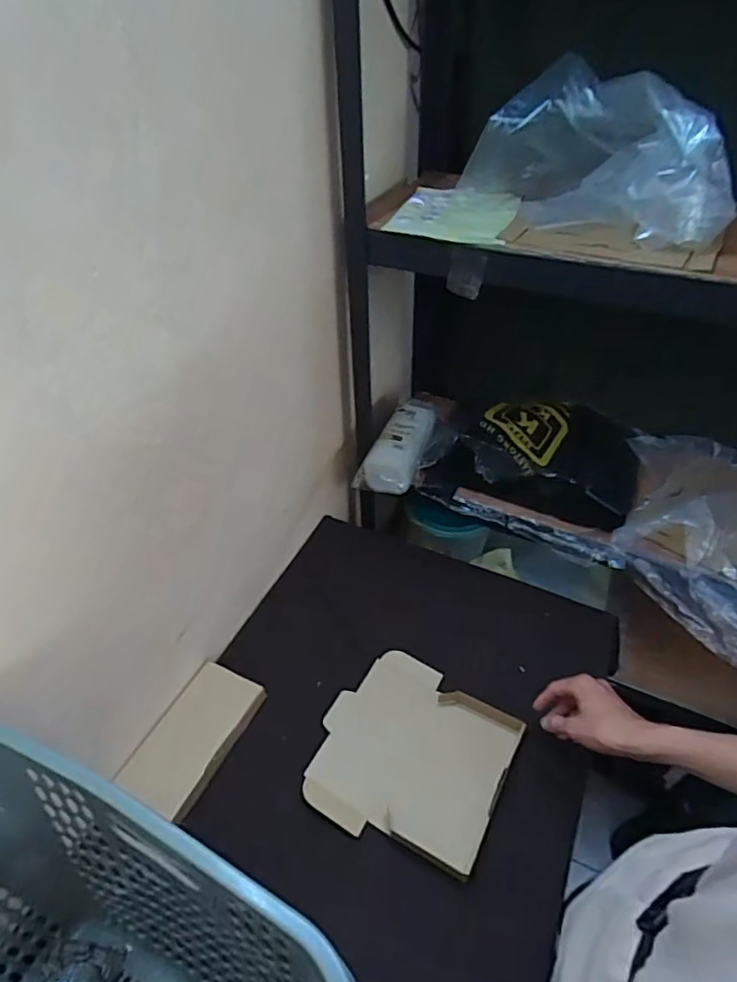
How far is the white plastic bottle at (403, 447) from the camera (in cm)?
107.8
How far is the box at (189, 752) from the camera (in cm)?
75.8
